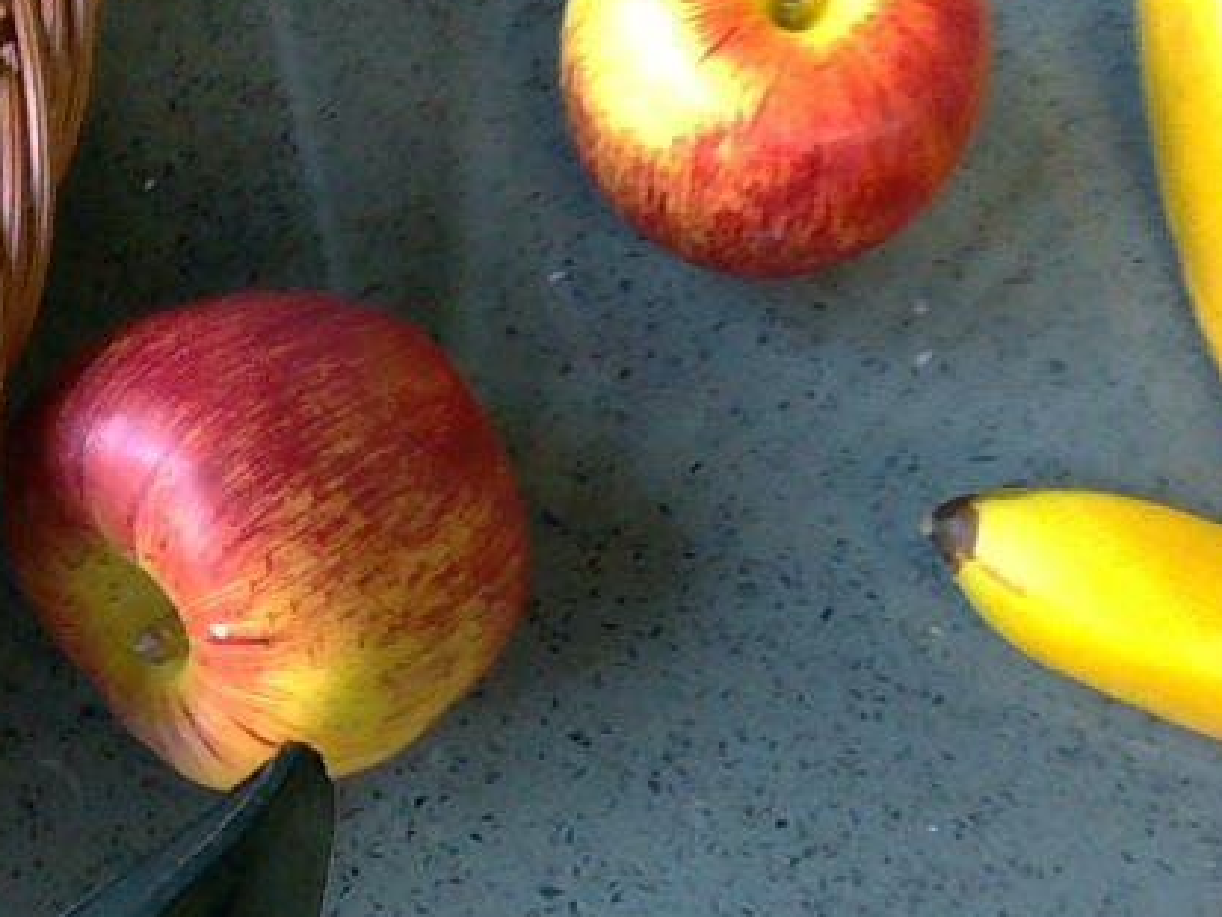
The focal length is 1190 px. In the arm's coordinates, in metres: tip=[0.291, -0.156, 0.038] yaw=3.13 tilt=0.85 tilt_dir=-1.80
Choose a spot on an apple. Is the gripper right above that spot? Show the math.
Apple: pixel (264, 516)
Spot straight below the gripper: (560, 847)
Gap right in the picture ≈ -0.050 m
Gap up in the picture ≈ 0.035 m
Picture right, in the arm's axes = (cos(yaw), sin(yaw)) = (cos(3.13), sin(3.13)) = (-1.000, 0.012)
Picture up, in the arm's axes = (-sin(yaw), cos(yaw)) = (-0.012, -1.000)
Move = gap right · picture right + gap up · picture up = -0.050 · (-1.000, 0.012) + 0.035 · (-0.012, -1.000) = (0.050, -0.036) m
Target = tip + move = (0.291, -0.156) + (0.050, -0.036) = (0.341, -0.192) m
Length of the move = √(0.050² + (-0.036)²) = 0.062 m
Lined up (within 0.02 m)? 0.062 ≥ 0.02, so no
